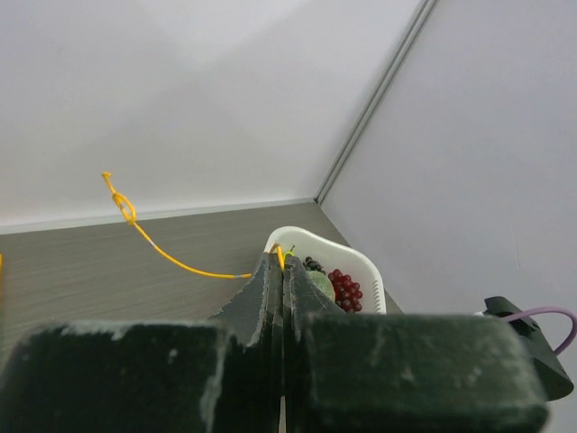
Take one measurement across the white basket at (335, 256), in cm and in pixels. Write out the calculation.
Real span ≈ 29.0 cm
Edge pixels: (277, 229), (384, 296)
Apparent span = √((384 - 277)² + (296 - 229)²) = 126 px
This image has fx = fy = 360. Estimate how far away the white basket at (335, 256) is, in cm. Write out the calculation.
Depth = focal length · real span / apparent span = 360 · 29.0 / 126 = 82.9 cm
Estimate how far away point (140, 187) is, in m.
0.857
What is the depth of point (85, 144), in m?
0.710
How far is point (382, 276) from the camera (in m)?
1.107
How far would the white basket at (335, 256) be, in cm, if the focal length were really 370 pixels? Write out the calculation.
Depth = focal length · real span / apparent span = 370 · 29.0 / 126 = 85.2 cm
